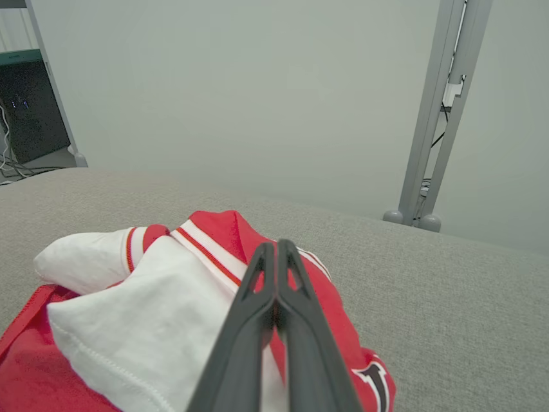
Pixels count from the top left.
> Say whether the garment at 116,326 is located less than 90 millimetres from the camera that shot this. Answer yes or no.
no
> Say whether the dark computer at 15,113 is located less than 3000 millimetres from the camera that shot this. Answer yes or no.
yes
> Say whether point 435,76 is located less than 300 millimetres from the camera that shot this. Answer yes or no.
no
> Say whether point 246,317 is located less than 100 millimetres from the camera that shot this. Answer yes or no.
yes
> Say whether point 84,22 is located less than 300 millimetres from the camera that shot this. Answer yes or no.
no
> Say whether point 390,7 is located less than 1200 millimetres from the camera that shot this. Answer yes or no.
yes
